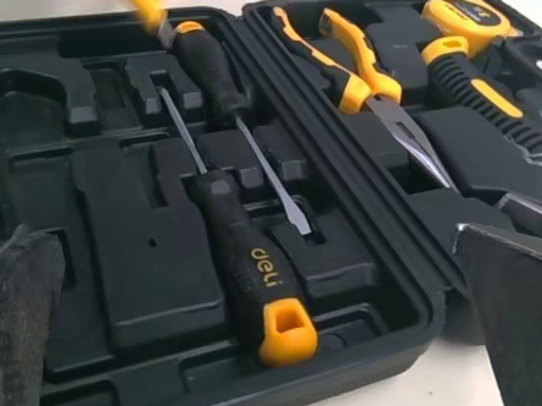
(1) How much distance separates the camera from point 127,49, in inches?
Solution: ~12.0 inches
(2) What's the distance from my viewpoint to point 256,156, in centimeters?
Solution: ~24.7 centimeters
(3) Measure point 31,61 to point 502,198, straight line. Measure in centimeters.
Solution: ~22.7 centimeters
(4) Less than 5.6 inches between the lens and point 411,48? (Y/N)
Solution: N
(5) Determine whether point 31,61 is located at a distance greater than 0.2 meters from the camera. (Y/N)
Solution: Y
